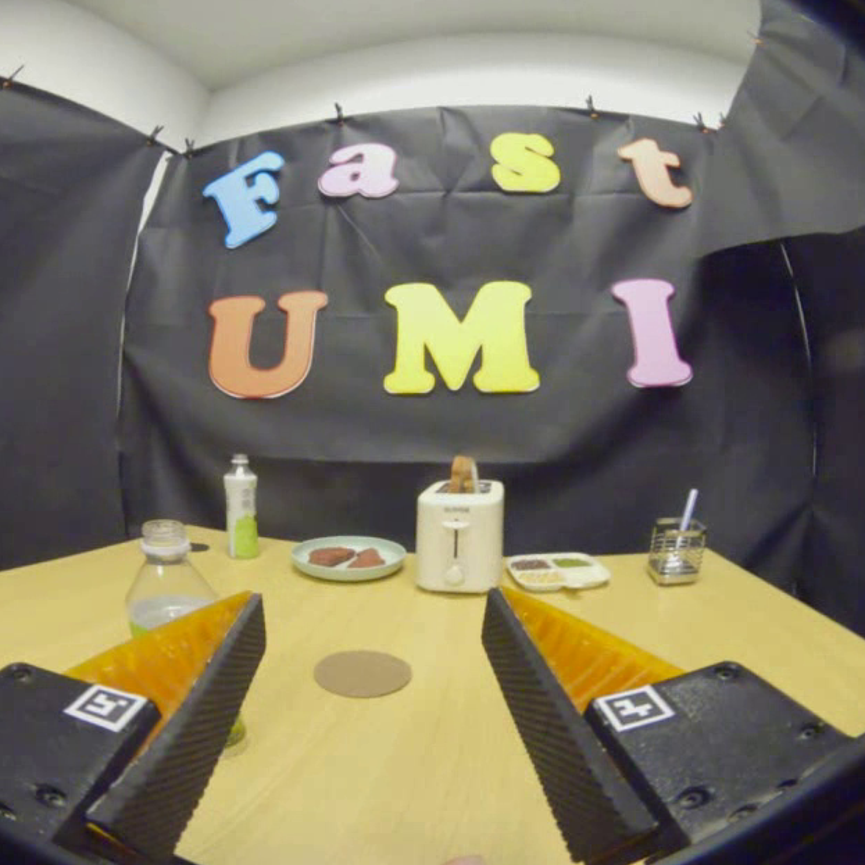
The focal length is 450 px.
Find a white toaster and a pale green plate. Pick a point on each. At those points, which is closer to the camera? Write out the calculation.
White toaster: at (460, 536), depth ≈ 60.6 cm
Pale green plate: at (349, 557), depth ≈ 76.5 cm
Compare the depths: 60.6 < 76.5
Answer: white toaster
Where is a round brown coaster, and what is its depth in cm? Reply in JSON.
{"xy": [363, 674], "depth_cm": 36.7}
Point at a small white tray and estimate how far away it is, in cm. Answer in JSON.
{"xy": [557, 571], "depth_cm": 63.6}
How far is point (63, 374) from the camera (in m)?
0.88
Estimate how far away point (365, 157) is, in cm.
105.1
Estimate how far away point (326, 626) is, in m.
0.49
